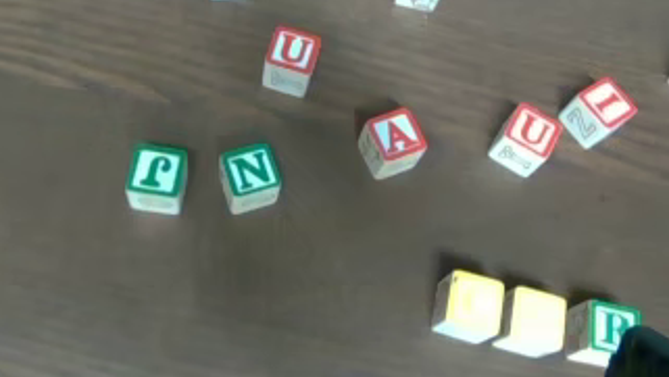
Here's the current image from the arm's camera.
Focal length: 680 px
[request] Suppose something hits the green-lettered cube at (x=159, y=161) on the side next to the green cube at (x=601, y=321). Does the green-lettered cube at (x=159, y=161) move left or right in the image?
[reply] left
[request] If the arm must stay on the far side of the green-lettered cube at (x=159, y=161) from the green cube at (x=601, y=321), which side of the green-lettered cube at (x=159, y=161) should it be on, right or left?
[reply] left
